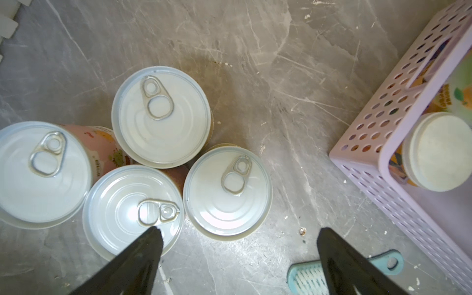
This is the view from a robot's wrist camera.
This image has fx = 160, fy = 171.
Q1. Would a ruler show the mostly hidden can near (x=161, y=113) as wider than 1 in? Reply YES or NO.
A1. YES

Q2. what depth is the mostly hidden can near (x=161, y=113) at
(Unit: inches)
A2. Approximately 5.2 in

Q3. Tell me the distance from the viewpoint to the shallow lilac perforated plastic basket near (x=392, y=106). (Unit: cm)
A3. Approximately 16.6 cm

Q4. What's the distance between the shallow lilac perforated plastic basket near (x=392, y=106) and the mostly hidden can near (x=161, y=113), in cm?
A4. Approximately 22.0 cm

